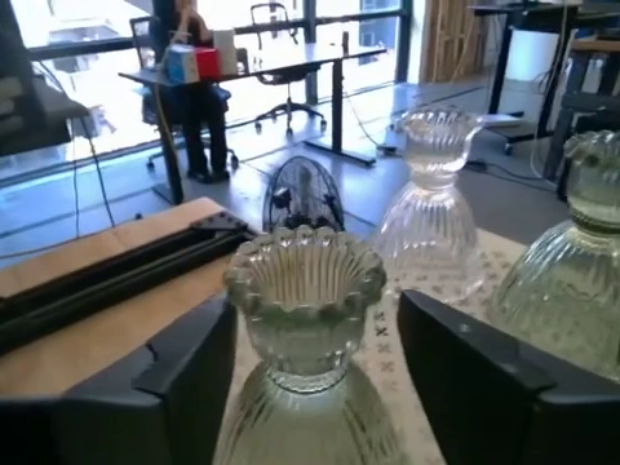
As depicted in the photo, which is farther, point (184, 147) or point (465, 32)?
point (465, 32)

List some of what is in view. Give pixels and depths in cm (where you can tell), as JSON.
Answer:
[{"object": "greenish holder", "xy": [304, 324], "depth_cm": 10.0}, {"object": "clear holder", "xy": [433, 194]}]

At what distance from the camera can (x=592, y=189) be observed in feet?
0.55

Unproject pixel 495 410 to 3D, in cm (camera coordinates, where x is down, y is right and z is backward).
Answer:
(2.8, 2.9, -6.8)

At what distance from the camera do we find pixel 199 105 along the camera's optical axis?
7.845 feet

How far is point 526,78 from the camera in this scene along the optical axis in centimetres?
407.4

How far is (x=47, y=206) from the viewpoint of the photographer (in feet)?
8.57

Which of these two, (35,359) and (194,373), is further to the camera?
(35,359)

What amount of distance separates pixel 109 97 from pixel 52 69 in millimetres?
415

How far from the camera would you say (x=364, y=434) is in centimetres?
12.0

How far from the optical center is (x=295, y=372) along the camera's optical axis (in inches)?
4.41

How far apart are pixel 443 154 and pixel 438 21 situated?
5.52 m

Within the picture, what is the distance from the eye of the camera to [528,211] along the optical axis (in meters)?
2.40

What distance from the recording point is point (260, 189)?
2736 millimetres

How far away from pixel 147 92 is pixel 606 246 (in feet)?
8.32

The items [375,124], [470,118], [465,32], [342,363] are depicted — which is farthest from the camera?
[465,32]

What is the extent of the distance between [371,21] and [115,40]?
276.6 centimetres

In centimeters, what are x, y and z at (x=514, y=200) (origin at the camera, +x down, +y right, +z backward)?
(-18.5, 119.2, -251.6)
